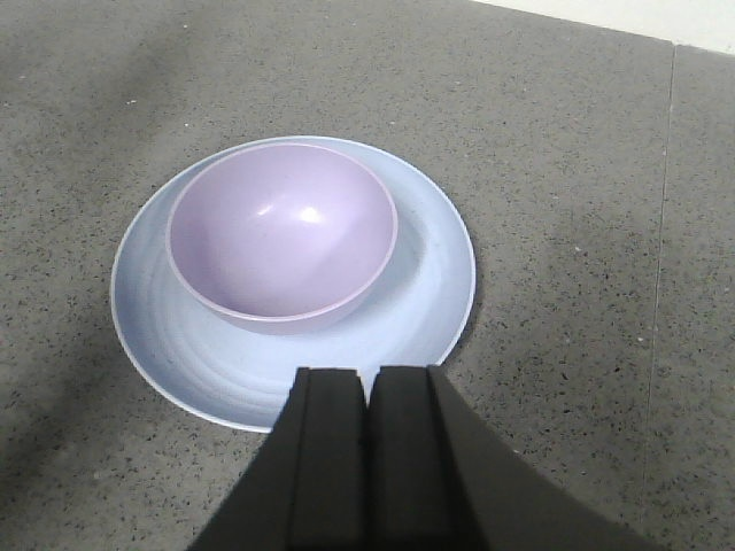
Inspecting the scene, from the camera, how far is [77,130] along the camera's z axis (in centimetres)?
47.1

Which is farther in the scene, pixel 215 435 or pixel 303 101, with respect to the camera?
pixel 303 101

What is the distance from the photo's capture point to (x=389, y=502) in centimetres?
7.9

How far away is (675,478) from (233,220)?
0.982ft

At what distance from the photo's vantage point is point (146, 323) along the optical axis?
344 millimetres

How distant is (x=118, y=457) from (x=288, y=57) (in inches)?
14.73

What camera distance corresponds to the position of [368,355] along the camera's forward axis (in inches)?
13.56

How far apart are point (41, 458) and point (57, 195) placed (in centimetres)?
20.2

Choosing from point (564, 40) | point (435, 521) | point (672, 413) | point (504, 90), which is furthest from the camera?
point (564, 40)

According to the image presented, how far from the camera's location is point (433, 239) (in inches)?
15.29

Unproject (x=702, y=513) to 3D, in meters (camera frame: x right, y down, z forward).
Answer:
(0.174, 0.135, 0.299)

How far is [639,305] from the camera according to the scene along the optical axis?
14.82 inches

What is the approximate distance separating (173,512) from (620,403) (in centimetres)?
25.4

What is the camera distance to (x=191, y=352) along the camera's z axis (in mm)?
339

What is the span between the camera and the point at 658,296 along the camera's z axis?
38.1cm

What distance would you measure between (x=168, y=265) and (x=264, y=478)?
31.9 cm

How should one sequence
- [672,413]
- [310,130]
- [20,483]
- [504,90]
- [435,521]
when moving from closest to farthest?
[435,521], [20,483], [672,413], [310,130], [504,90]

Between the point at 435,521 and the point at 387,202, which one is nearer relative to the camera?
the point at 435,521

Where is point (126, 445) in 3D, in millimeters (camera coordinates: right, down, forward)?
(-133, 105, 317)

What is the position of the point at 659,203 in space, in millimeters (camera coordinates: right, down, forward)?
(219, -39, 431)

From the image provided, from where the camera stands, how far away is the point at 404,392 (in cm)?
10.6

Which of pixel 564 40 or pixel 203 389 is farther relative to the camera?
pixel 564 40
